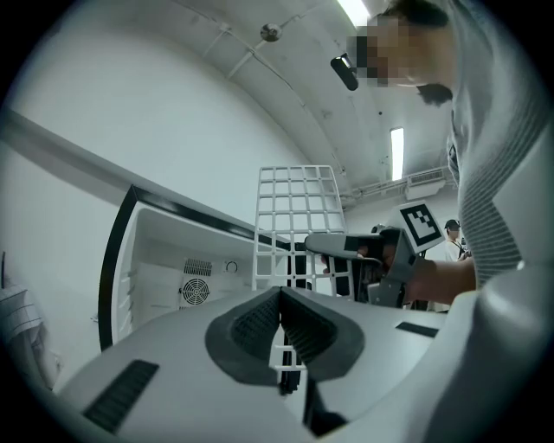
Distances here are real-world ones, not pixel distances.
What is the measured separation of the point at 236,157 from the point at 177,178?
53.7 cm

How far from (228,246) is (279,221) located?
98.9 cm

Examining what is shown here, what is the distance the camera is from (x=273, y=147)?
150.5 centimetres

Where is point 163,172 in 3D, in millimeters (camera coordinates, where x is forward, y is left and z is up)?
(584, 652, 290)

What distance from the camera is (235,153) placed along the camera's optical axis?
1023mm

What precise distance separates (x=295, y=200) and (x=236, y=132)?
1.018 meters

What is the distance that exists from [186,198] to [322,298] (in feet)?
2.774

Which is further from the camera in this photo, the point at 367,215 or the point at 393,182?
the point at 367,215

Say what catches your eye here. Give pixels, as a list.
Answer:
- shelf [298, 207]

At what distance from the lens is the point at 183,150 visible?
683 millimetres

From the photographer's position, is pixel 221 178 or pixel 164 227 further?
pixel 221 178

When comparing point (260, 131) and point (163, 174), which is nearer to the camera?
point (163, 174)

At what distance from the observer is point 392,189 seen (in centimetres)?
279.5

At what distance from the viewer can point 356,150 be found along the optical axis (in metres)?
2.211

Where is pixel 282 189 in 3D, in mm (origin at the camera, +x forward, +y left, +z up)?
(1458, -65, 387)

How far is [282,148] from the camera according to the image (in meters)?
1.673

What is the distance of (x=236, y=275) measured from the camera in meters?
0.467

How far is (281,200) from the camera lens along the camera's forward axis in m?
1.403
